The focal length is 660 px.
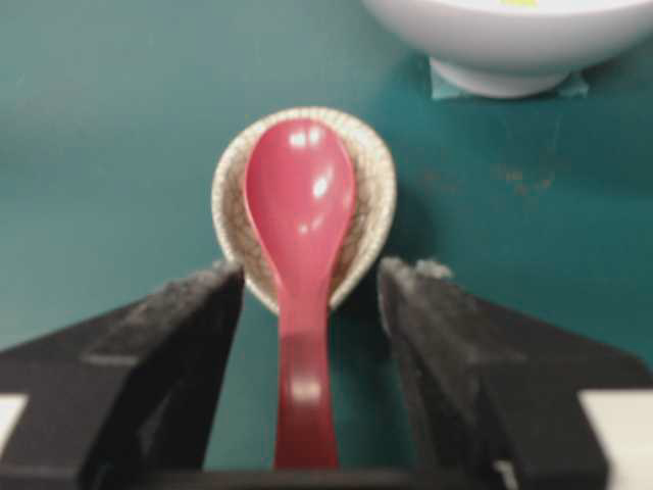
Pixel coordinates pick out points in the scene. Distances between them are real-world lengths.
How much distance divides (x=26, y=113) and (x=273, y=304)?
18.5cm

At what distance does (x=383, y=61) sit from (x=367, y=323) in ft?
0.475

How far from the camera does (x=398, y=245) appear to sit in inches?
9.58

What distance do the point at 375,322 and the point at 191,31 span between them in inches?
7.87

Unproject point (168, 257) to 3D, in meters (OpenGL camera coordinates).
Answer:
(-0.058, -0.001, -0.249)

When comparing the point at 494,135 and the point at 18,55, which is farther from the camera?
the point at 18,55

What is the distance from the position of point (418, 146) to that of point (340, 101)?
45 millimetres

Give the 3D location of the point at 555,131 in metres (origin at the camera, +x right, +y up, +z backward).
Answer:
(0.097, 0.051, -0.275)

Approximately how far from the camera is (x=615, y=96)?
28.6 cm

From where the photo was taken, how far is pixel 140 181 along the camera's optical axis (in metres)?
0.276

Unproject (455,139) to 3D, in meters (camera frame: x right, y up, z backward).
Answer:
(0.055, 0.048, -0.276)

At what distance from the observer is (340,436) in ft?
0.659

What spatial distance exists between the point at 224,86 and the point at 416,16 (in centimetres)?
11.4

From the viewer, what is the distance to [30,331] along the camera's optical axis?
232 millimetres

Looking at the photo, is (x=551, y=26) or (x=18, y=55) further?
(x=18, y=55)

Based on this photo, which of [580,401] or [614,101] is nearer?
[580,401]

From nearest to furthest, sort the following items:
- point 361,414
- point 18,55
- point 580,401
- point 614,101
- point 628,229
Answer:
point 580,401 → point 361,414 → point 628,229 → point 614,101 → point 18,55

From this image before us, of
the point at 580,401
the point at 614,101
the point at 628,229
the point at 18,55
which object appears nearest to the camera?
the point at 580,401

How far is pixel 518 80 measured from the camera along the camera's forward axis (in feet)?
0.898

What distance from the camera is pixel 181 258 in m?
0.248

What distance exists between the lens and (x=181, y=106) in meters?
0.304

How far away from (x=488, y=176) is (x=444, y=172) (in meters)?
0.017

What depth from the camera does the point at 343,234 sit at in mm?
213
